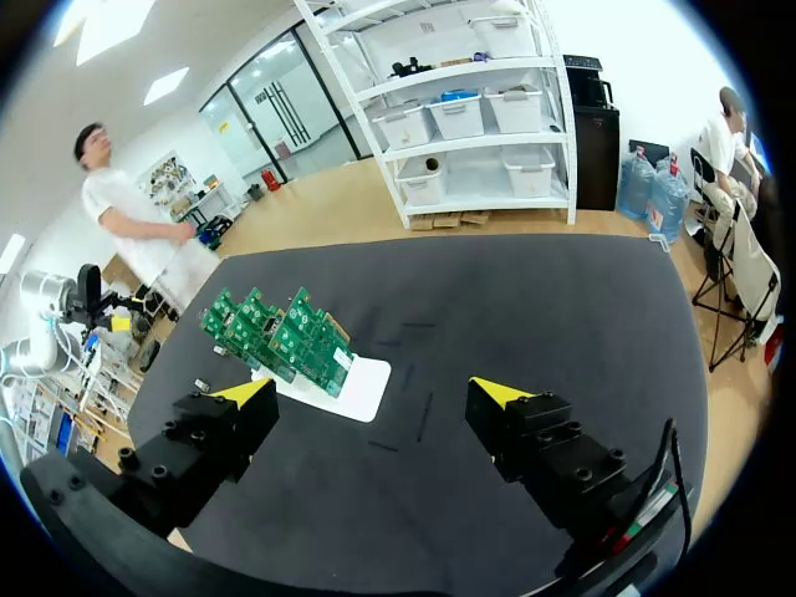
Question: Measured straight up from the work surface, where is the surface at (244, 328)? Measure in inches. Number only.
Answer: 5.2

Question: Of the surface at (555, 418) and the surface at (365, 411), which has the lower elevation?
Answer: surface at (365, 411)

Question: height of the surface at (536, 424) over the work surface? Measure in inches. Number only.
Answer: 7.5

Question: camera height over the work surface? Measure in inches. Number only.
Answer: 10.8

